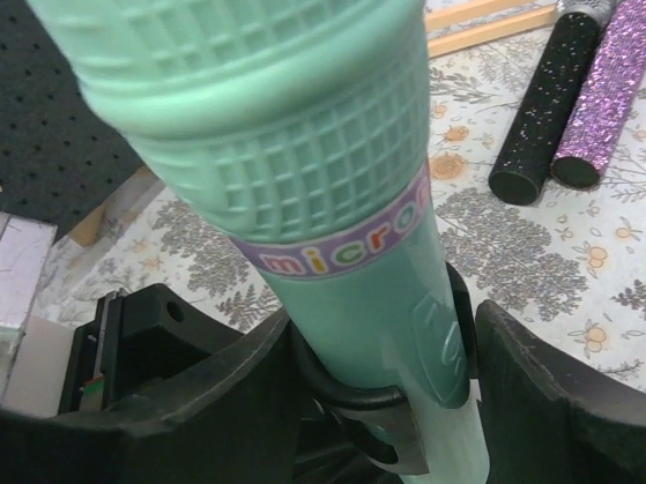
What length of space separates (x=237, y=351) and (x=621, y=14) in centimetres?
43.9

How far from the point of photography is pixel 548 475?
74mm

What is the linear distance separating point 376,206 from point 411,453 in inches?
3.02

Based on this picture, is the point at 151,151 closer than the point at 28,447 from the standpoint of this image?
No

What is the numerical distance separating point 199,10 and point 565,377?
77 mm

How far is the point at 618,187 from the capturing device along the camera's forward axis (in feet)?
1.100

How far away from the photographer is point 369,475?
196 mm

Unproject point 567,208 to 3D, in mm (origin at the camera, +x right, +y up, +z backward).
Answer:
(177, 24, -340)

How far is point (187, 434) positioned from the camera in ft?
0.220

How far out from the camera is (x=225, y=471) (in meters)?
0.081

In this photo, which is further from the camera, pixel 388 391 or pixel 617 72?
pixel 617 72

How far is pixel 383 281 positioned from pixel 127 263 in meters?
0.426

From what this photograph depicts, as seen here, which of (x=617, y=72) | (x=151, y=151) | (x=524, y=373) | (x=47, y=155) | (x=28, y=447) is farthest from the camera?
(x=47, y=155)

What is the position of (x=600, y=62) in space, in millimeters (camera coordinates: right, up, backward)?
(218, 142, -368)

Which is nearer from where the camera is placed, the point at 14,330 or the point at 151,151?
the point at 151,151

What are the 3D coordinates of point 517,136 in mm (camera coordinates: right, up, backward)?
(143, 77, -352)

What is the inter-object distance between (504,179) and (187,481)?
0.323 m

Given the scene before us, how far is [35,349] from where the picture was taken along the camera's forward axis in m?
0.143

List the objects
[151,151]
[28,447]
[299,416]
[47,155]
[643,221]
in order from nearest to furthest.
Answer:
[28,447], [151,151], [299,416], [643,221], [47,155]

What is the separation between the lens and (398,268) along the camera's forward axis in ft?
0.279

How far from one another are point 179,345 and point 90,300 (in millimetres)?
331

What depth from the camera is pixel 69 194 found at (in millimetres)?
443

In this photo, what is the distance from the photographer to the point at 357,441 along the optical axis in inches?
5.11
